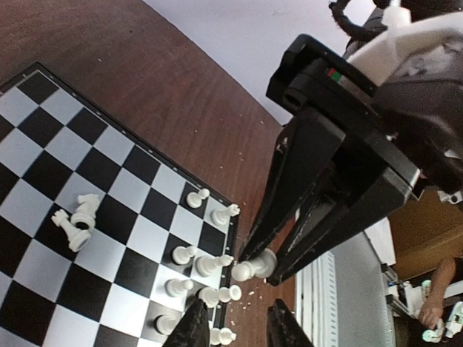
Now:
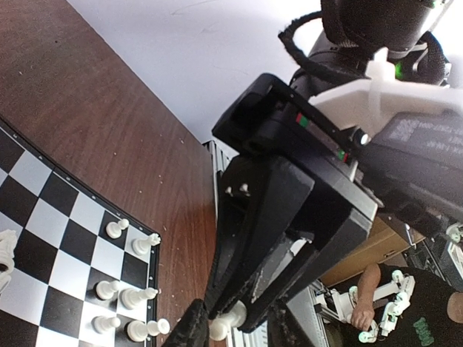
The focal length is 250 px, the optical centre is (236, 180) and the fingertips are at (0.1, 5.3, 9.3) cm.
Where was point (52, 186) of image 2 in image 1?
[135, 157]
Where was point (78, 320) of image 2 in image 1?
[152, 281]
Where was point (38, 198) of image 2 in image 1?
[121, 168]
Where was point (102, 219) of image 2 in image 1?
[183, 189]
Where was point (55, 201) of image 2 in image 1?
[137, 171]
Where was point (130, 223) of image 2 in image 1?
[210, 195]
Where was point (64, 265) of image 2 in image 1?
[143, 229]
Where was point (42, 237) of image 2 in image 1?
[123, 203]
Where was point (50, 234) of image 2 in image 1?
[132, 200]
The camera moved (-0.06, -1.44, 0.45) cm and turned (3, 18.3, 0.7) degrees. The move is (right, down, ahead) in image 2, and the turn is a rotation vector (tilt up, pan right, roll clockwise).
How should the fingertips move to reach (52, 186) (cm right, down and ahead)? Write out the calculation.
In image 1: (135, 157)
Lens distortion: too large to triangulate
Estimated depth ≈ 17.5 cm
Right of the camera ≈ -15.9 cm
Down from the camera ≈ 0.4 cm
Offset = (right, down, depth) - fingertips = (-15.9, 0.4, 17.5) - (0.1, 5.3, 9.3) = (-16.0, -4.9, 8.2) cm
Would closing now pinch that exact spot? no
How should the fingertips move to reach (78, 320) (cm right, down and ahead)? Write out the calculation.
In image 1: (152, 281)
Lens distortion: too large to triangulate
Estimated depth ≈ 13.8 cm
Right of the camera ≈ -11.6 cm
Down from the camera ≈ 10.2 cm
Offset = (right, down, depth) - fingertips = (-11.6, 10.2, 13.8) - (0.1, 5.3, 9.3) = (-11.7, 4.9, 4.5) cm
Would closing now pinch that exact spot? no
